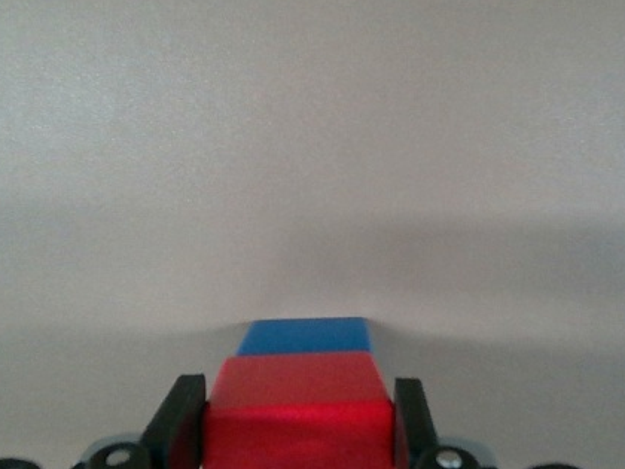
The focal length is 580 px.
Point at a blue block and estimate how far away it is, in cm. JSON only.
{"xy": [326, 332], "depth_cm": 22.7}
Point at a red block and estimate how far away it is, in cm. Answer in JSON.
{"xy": [299, 425], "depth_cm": 14.9}
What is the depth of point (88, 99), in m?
0.235
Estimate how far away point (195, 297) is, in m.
0.239
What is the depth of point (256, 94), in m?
0.236
